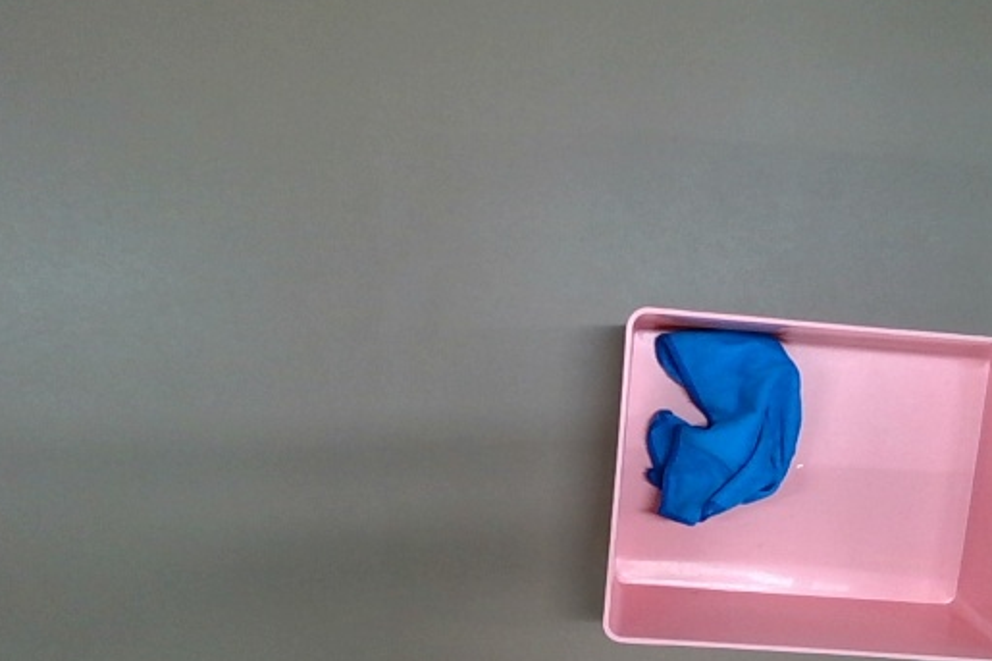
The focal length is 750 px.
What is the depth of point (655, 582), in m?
0.642
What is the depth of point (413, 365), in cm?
61.2
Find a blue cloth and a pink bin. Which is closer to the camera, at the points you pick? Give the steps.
Blue cloth: pixel (725, 465), depth: about 58.0 cm
Pink bin: pixel (900, 542), depth: about 64.0 cm
Compare the depths: 58.0 < 64.0
Closer to the camera: blue cloth
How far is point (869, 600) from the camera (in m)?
0.646
